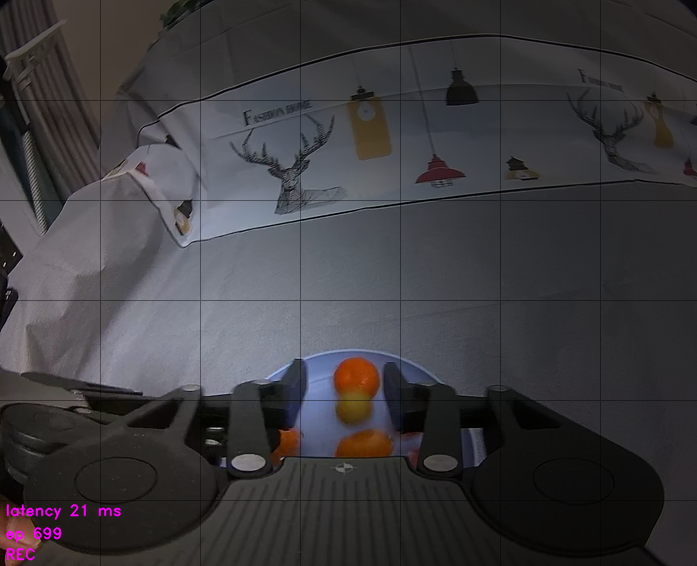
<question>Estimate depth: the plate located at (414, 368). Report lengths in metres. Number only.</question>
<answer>0.250</answer>
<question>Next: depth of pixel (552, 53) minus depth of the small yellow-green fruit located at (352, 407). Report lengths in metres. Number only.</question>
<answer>0.120</answer>
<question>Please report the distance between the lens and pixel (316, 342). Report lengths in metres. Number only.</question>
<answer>0.327</answer>
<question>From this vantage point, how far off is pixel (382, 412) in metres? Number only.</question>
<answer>0.252</answer>
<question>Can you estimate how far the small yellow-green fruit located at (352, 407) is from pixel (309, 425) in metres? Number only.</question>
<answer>0.046</answer>
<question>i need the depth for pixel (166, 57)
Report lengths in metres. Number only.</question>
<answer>0.460</answer>
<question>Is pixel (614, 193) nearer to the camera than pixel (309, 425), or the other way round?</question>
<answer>pixel (309, 425)</answer>
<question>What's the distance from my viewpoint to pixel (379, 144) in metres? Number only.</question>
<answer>0.522</answer>
